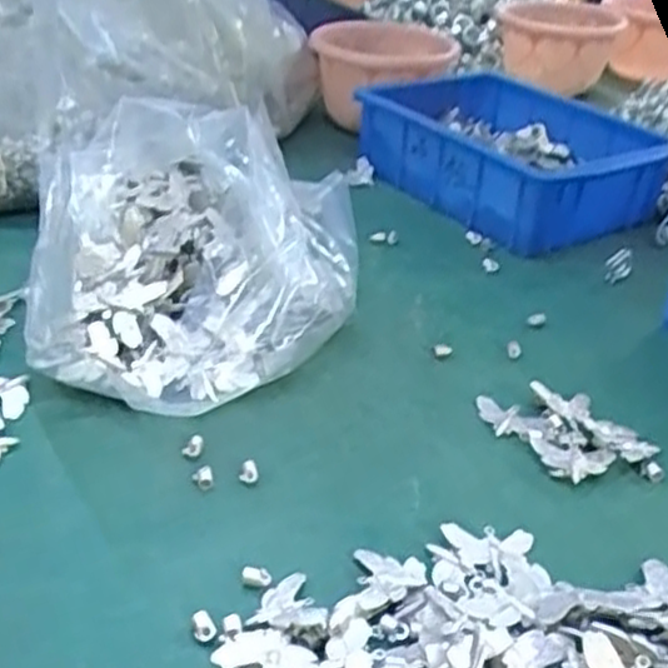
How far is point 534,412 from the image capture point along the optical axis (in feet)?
1.626

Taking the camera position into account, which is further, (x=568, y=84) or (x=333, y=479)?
(x=568, y=84)

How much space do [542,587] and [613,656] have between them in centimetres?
5.9

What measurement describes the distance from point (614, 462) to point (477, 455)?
0.235ft

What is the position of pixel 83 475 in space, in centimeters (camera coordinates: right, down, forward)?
(-12.5, 7.1, 43.0)

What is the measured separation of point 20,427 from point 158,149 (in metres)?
0.215

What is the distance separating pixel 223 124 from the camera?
54.6 centimetres

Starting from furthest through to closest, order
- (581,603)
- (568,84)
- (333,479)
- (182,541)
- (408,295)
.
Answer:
(568,84)
(408,295)
(333,479)
(182,541)
(581,603)

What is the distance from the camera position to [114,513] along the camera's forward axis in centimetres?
40.4

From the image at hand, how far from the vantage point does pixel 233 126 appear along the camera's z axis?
538 mm

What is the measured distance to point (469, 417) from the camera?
49.5 centimetres

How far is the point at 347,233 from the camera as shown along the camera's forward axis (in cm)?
67.6

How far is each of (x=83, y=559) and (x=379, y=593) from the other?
13.1 cm

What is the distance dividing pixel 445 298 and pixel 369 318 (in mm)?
64

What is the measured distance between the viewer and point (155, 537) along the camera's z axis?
39.4 centimetres

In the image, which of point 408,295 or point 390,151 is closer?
point 408,295

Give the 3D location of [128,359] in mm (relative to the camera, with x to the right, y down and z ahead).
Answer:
(-116, 14, 484)

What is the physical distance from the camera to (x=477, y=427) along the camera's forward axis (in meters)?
0.488

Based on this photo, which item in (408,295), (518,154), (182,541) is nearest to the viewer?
(182,541)

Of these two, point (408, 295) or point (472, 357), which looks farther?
point (408, 295)

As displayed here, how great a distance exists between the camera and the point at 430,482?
1.463 feet

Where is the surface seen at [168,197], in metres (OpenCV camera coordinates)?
(-0.112, -0.092, 0.584)

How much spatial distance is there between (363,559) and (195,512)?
84 millimetres
